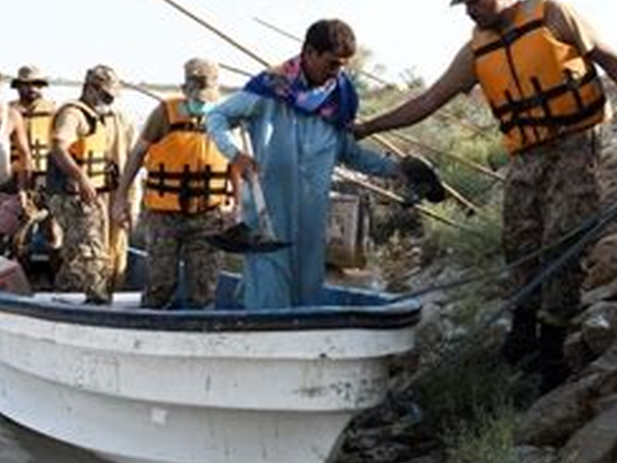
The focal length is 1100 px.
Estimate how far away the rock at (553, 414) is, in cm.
454.7
